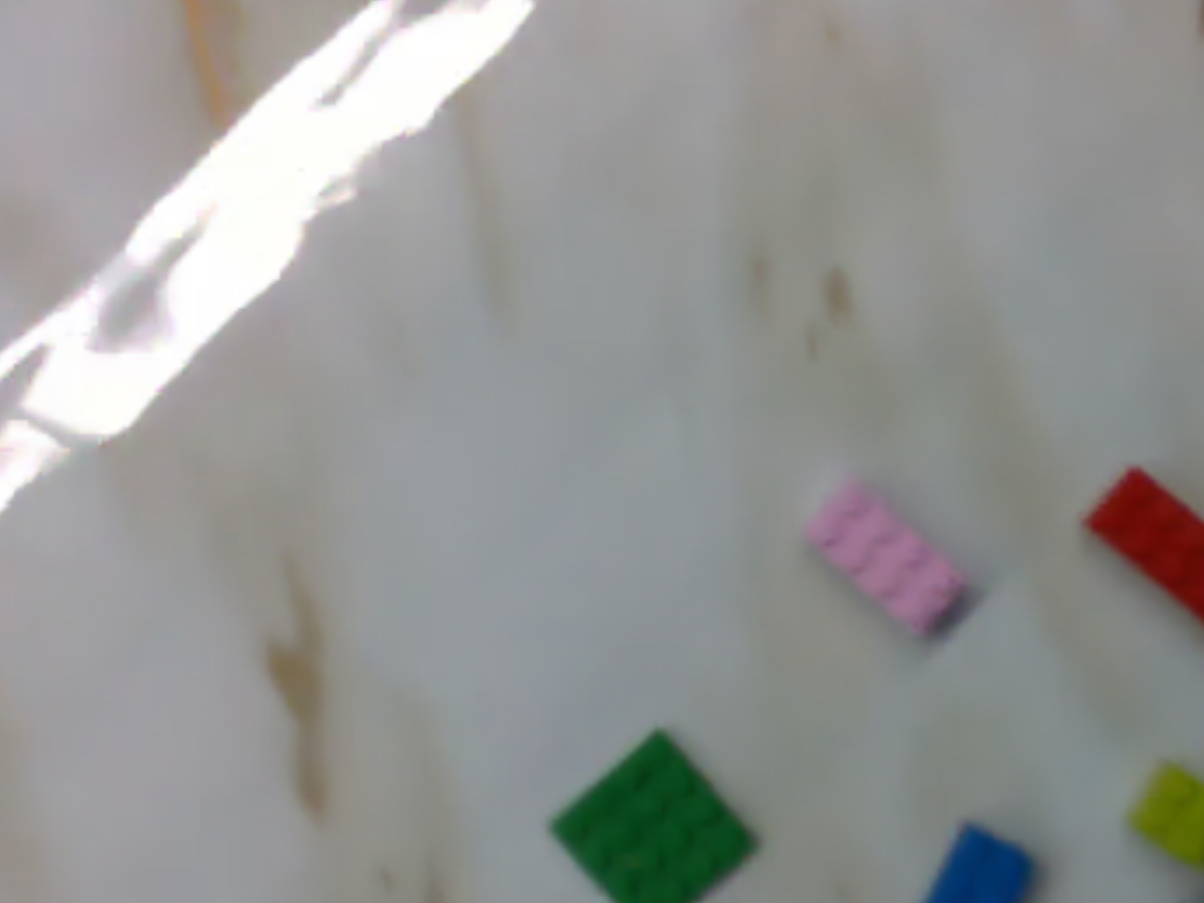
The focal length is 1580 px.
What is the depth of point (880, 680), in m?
0.336
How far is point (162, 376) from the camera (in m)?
0.345
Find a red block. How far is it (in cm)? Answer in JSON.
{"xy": [1146, 523], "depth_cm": 32.5}
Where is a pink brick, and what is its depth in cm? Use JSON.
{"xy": [904, 575], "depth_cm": 32.7}
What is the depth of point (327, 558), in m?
0.343
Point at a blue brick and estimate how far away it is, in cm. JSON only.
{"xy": [985, 876], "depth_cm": 32.8}
